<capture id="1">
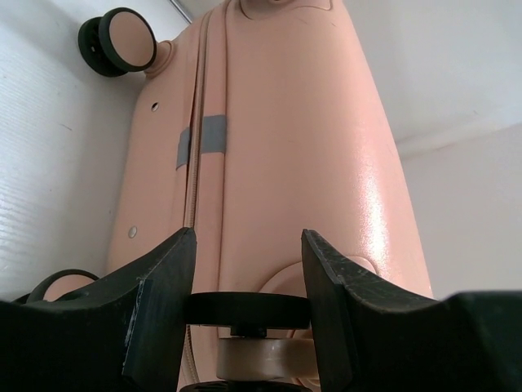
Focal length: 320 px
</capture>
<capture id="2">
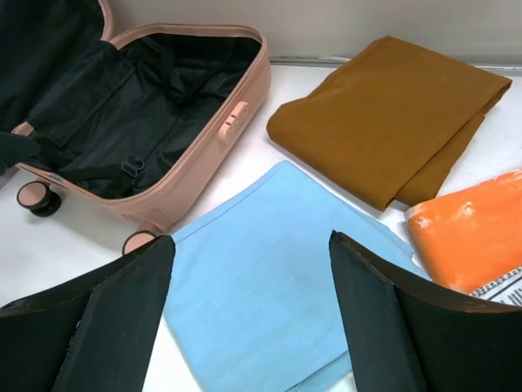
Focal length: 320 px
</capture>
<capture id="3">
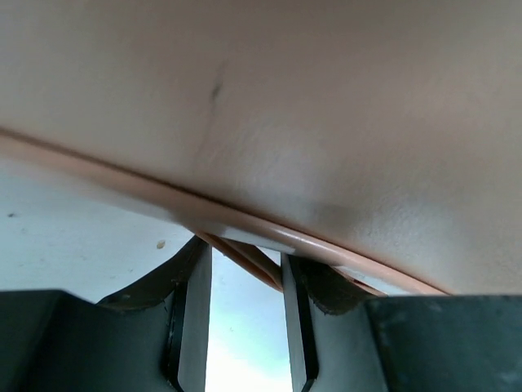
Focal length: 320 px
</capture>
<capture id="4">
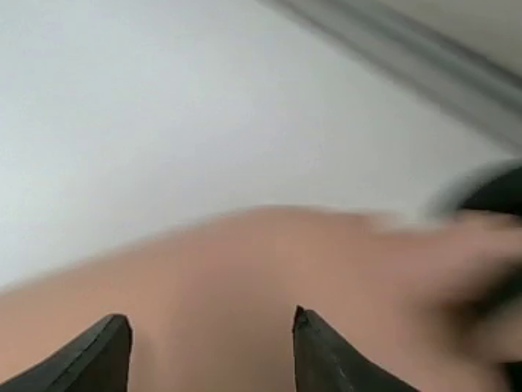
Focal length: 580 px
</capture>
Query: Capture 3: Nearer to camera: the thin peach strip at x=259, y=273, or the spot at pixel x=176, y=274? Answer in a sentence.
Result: The nearer to the camera, of the thin peach strip at x=259, y=273 and the spot at pixel x=176, y=274, is the spot at pixel x=176, y=274.
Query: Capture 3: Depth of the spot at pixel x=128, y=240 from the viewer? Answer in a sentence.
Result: The spot at pixel x=128, y=240 has a depth from the camera of 0.17 m.
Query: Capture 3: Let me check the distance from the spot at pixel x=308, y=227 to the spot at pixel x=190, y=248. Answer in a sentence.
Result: As the crow flies, the spot at pixel x=308, y=227 to the spot at pixel x=190, y=248 is 0.05 m.
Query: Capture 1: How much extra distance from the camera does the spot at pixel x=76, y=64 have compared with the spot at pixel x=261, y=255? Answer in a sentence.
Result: Along the optical axis, the spot at pixel x=76, y=64 is offset behind the spot at pixel x=261, y=255 by 0.11 m.
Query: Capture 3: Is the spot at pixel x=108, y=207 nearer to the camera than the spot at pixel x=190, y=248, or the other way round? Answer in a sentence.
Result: Between the spot at pixel x=190, y=248 and the spot at pixel x=108, y=207, the one more in the foreground is the spot at pixel x=190, y=248.
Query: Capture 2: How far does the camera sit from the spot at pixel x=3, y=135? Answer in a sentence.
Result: Looking through the camera, the spot at pixel x=3, y=135 is about 0.25 m away.
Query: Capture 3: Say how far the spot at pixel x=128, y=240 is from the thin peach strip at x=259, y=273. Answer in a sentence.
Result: The distance from the spot at pixel x=128, y=240 to the thin peach strip at x=259, y=273 is 0.09 m.
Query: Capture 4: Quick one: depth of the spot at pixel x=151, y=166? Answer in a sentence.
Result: The spot at pixel x=151, y=166 appears at a camera distance of 0.48 m.
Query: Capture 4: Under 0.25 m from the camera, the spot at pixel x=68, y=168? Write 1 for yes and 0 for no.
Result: 0
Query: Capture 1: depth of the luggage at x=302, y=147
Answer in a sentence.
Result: From where the picture was taken, the luggage at x=302, y=147 is about 0.20 m away.
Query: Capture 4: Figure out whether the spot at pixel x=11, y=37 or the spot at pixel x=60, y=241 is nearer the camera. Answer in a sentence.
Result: Of the spot at pixel x=60, y=241 and the spot at pixel x=11, y=37, the camera is closer to the spot at pixel x=60, y=241.
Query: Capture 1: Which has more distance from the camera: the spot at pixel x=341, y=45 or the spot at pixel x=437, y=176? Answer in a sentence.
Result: Between the spot at pixel x=437, y=176 and the spot at pixel x=341, y=45, the more distant from the lens is the spot at pixel x=437, y=176.
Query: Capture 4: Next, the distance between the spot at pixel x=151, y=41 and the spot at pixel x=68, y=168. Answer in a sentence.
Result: The distance separating the spot at pixel x=151, y=41 and the spot at pixel x=68, y=168 is roughly 0.14 m.
